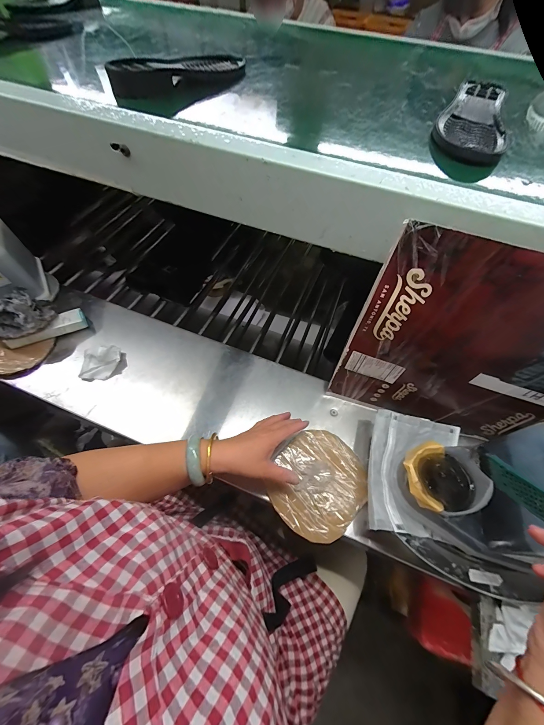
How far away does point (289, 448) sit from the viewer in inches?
17.90

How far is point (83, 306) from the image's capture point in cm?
60.0

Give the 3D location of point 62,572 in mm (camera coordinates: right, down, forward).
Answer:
(-159, 159, 204)

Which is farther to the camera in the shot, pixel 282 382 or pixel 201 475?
pixel 282 382

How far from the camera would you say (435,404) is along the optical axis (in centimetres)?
45.7

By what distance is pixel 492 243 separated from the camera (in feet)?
0.842

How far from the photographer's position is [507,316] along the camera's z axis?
11.71 inches

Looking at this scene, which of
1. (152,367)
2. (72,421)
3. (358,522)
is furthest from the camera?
(72,421)

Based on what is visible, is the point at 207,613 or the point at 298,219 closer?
the point at 207,613

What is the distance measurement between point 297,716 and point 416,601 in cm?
33.4

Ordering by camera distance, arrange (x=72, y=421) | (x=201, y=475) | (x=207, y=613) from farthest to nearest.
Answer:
(x=72, y=421)
(x=201, y=475)
(x=207, y=613)

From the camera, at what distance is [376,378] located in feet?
1.443

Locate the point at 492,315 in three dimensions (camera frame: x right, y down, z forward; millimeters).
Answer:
(246, -53, 300)

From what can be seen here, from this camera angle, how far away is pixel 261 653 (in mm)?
245

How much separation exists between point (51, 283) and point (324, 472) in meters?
0.771

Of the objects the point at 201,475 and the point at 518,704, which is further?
the point at 201,475

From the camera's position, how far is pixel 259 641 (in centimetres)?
25.4

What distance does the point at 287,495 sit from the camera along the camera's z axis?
413 millimetres

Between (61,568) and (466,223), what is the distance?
461 mm

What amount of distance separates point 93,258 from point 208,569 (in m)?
0.905

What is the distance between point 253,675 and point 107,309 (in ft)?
2.133

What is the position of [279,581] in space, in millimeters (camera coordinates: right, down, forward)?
(13, 378, 465)

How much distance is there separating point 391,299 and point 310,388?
10.16 inches
